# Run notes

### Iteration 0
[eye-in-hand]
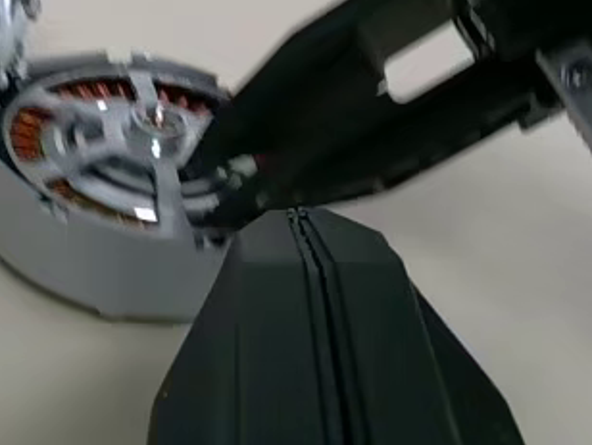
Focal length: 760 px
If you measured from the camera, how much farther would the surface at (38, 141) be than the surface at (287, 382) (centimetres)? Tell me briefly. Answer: Roughly 12 cm.

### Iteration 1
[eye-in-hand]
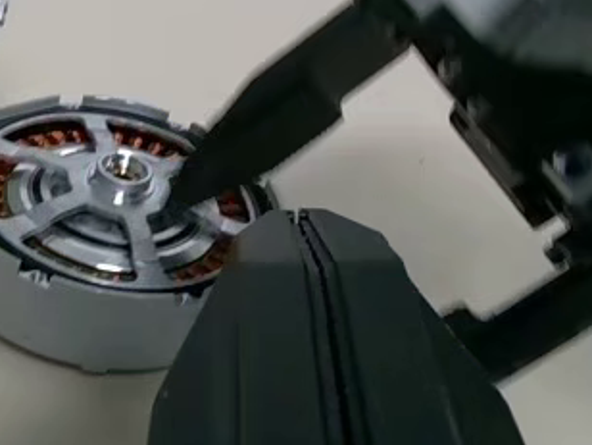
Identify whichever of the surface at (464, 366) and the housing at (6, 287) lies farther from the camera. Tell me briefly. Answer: I'd go with the housing at (6, 287).
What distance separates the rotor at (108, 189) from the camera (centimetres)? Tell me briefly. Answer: The camera is 19 cm from the rotor at (108, 189).
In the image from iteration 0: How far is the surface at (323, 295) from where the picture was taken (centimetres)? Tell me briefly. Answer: That's 7 cm.
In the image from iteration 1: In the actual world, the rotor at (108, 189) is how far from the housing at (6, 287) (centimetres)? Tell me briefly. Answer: About 4 cm, straight-line.
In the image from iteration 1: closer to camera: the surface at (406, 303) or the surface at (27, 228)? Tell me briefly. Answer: The surface at (406, 303), I think.
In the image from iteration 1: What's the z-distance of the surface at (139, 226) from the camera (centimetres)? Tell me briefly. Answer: Maybe 19 cm.
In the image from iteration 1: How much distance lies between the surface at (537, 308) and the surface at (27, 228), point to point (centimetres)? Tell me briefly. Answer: roughly 12 cm
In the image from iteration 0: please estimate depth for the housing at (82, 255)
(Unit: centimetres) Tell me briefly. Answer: I'd say 17 cm.
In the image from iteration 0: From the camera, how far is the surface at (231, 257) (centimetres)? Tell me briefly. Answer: The depth is 8 cm.
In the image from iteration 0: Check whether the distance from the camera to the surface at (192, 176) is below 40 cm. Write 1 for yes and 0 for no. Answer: 1
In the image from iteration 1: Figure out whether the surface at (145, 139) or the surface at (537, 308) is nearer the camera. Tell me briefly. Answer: The surface at (537, 308), by the look of it.
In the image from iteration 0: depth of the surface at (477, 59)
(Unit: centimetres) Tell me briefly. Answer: It's 16 cm away.
